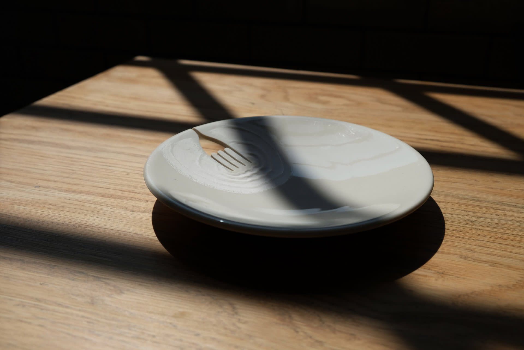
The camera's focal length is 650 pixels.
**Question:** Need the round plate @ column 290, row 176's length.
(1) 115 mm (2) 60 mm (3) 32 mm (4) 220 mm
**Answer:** 4

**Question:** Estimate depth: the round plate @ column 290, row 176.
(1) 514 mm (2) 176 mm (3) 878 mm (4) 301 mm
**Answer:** 1

